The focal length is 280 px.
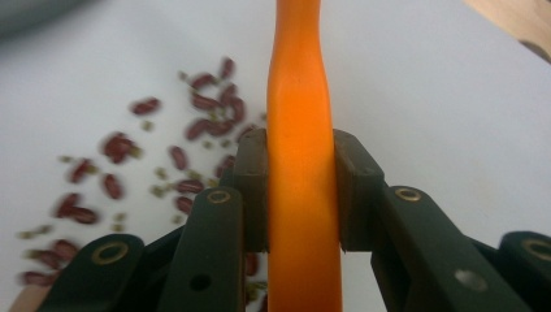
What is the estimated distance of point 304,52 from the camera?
7.9cm

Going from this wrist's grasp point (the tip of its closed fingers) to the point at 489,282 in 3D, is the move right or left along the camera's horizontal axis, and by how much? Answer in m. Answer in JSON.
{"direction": "right", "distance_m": 0.027}

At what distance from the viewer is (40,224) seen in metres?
0.15

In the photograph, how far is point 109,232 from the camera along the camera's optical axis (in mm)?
153

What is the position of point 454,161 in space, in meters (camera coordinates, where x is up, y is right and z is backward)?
(-0.004, 0.125, -0.196)

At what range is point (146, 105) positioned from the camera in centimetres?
17.5

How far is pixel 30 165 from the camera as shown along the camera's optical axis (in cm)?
15.7

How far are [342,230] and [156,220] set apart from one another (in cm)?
11.6

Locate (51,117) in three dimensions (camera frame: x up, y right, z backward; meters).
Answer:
(0.023, -0.132, -0.166)

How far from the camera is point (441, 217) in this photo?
6.3 cm

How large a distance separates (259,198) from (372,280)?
12.5 cm

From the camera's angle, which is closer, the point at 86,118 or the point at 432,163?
the point at 86,118

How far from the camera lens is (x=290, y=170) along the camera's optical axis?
81 mm

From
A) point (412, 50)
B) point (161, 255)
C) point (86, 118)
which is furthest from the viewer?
point (412, 50)

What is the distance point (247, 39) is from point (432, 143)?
14.9 centimetres

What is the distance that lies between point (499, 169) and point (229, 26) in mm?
217

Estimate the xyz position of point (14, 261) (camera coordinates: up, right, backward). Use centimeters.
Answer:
(-5.4, -13.3, -14.4)

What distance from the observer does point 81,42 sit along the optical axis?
0.18 meters

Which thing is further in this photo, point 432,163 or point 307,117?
point 432,163

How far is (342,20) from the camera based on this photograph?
21.7 cm

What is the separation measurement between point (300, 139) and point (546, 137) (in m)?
0.24

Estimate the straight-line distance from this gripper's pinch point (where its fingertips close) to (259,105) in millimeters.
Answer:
85

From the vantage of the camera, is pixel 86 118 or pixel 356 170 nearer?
pixel 356 170

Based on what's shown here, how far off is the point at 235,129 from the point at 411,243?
0.450ft

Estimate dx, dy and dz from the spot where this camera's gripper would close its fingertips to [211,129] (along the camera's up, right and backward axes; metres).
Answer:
(0.023, -0.049, -0.064)

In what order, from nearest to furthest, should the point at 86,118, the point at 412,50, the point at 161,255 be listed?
the point at 161,255
the point at 86,118
the point at 412,50

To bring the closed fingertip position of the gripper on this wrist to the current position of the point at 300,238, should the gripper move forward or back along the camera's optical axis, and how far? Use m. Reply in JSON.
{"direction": "back", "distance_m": 0.031}
